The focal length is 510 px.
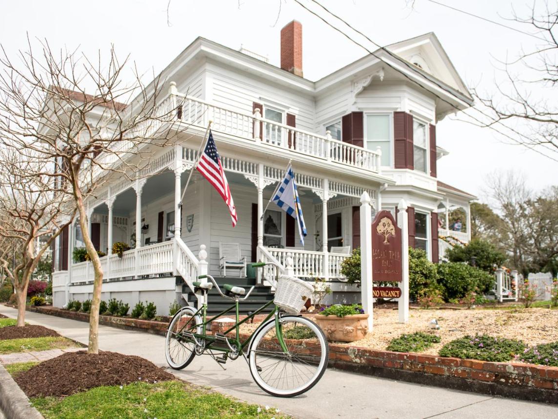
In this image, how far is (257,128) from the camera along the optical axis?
1410 cm

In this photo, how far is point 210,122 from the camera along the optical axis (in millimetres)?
11331

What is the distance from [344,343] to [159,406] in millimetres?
3387

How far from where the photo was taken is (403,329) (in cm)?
785

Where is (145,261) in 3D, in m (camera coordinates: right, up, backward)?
(-3.59, -1.40, -13.59)

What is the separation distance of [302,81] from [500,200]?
2649 centimetres

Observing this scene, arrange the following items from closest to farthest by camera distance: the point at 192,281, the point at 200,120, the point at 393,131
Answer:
1. the point at 192,281
2. the point at 200,120
3. the point at 393,131

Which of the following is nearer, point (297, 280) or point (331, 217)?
point (297, 280)

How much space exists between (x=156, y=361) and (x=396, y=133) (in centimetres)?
1312

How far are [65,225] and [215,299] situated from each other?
147 inches

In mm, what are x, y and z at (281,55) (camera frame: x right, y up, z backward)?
(95, 6169, -20369)

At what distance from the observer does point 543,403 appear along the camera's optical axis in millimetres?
4849

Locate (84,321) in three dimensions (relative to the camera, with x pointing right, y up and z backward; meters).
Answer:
(-6.36, -3.66, -16.48)

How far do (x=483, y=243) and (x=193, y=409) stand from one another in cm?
1636

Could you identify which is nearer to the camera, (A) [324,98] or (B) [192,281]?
(B) [192,281]

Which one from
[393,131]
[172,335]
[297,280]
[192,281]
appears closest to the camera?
[297,280]

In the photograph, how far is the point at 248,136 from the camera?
14.9 meters

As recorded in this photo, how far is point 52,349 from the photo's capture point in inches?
333

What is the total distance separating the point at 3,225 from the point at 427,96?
15.2 m

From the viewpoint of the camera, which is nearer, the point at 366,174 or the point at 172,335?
the point at 172,335

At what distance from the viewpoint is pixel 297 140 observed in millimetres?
15489

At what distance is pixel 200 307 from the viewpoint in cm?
633

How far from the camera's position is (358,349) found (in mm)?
6588
